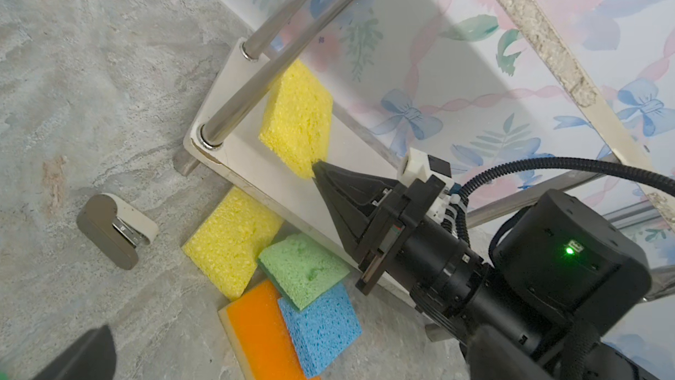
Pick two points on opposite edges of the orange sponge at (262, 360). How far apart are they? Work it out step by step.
Real size ≈ 5.6 cm
Opposite edges: (242, 370), (293, 348)
Size in pixels = √((293 - 242)² + (370 - 348)²) = 56 px
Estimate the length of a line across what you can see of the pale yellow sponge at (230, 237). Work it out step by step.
Real size ≈ 7.0 cm
Opposite edges: (207, 217), (256, 259)
Size in pixels = √((256 - 207)² + (259 - 217)²) = 65 px
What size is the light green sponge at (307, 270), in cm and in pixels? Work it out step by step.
Real size ≈ 6.9 cm
Opposite edges: (283, 240), (324, 291)
Size in pixels = √((324 - 283)² + (291 - 240)²) = 65 px
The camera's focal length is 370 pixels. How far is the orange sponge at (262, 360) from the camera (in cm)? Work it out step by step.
Distance from the camera = focal length · real size / size in pixels = 370 · 5.6 / 56 = 37.0 cm
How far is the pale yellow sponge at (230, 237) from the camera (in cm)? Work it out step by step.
Distance from the camera = focal length · real size / size in pixels = 370 · 7.0 / 65 = 39.8 cm
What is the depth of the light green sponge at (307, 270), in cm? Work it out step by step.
Distance from the camera = focal length · real size / size in pixels = 370 · 6.9 / 65 = 39.3 cm
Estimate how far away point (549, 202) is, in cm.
24.5
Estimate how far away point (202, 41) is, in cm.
54.9
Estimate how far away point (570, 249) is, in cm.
23.1
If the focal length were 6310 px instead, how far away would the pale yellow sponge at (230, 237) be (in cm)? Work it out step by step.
Distance from the camera = focal length · real size / size in pixels = 6310 · 7.0 / 65 = 679.5 cm
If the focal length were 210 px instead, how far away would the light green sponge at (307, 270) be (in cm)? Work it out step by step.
Distance from the camera = focal length · real size / size in pixels = 210 · 6.9 / 65 = 22.3 cm
